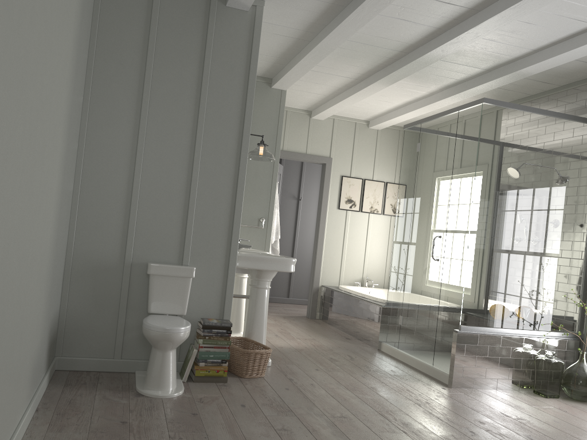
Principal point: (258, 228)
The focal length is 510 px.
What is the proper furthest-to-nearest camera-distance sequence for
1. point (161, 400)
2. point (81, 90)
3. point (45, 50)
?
1. point (81, 90)
2. point (161, 400)
3. point (45, 50)

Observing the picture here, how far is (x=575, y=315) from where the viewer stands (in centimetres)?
439

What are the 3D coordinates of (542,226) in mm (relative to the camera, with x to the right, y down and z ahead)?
(2405, -11, 4290)

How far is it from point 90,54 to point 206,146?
3.26 ft

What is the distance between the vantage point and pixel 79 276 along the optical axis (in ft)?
11.3

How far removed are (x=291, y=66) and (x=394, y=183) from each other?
2.87m

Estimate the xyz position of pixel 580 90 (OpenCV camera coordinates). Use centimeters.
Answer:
(297, -126, 466)

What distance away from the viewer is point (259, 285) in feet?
13.6

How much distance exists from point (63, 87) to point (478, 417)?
3239 mm

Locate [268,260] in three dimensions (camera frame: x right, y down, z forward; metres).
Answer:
(0.08, 0.25, 3.95)

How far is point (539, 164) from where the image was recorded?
14.0ft

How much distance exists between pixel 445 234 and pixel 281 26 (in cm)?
226

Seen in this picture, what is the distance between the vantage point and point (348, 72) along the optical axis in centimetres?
512

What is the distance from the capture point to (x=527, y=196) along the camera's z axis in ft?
13.9

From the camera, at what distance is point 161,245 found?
359 centimetres

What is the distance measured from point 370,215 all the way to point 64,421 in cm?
526

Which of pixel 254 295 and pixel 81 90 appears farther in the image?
pixel 254 295

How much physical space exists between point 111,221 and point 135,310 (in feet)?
2.12

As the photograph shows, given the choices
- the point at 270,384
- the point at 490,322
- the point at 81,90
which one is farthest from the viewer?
the point at 490,322

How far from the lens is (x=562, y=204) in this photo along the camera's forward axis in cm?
434

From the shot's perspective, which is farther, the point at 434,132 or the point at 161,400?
the point at 434,132

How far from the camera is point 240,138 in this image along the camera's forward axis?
3.72m

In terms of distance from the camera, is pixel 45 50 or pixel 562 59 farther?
pixel 562 59
